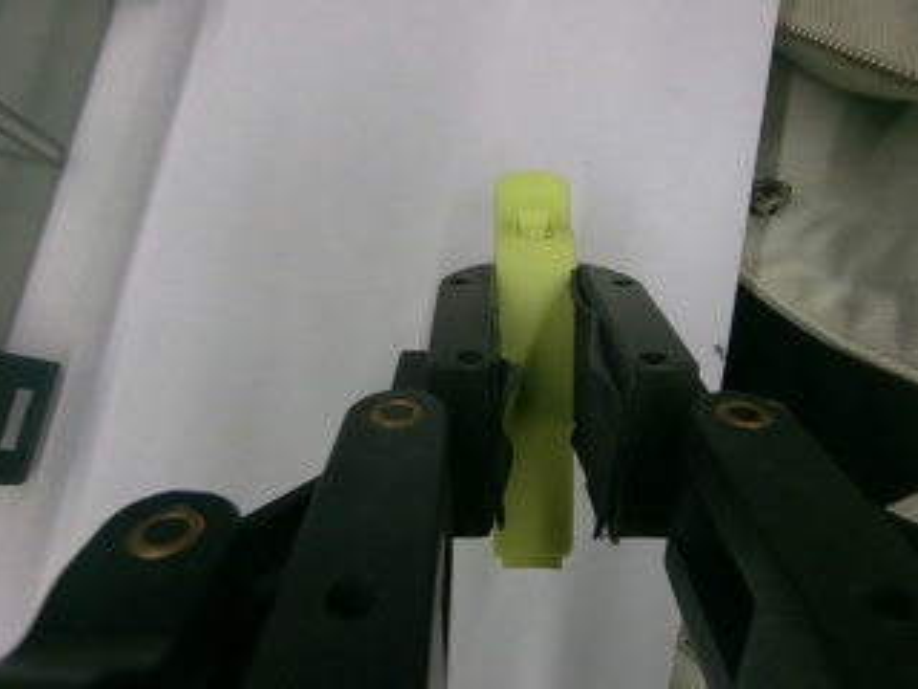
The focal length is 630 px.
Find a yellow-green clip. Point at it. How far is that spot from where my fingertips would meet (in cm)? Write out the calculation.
Where the fingertips would meet: pixel (549, 355), depth ≈ 11.2 cm
Yellow-green clip: pixel (535, 288), depth ≈ 9.5 cm
Forward = object depth - fingertip depth = 9.5 - 11.2 = -1.7 cm
Right of the fingertips ≈ -0.4 cm
Down from the fingertips ≈ -1.1 cm
Total distance = √(forward² + right² + down²) = √((-1.7)² + (-0.4)² + (-1.1)²) = 2.1 cm
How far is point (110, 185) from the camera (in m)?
0.15
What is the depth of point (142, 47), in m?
0.15
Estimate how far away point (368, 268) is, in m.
0.15
